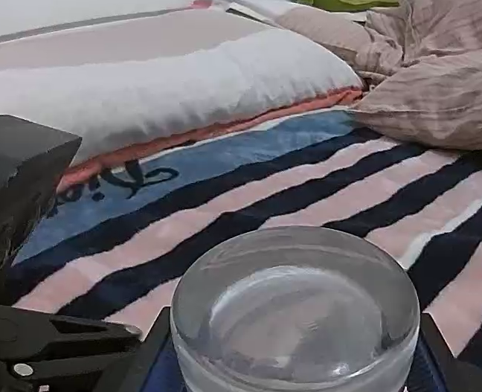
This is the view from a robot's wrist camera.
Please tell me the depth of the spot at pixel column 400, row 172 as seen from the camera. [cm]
46.3 centimeters
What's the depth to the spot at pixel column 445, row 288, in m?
0.290 meters
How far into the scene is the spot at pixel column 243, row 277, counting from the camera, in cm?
11.3 centimeters
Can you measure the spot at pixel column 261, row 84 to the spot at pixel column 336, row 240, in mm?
466 millimeters
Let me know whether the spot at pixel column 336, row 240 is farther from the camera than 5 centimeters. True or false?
true
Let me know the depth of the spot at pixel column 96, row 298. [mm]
284 millimeters
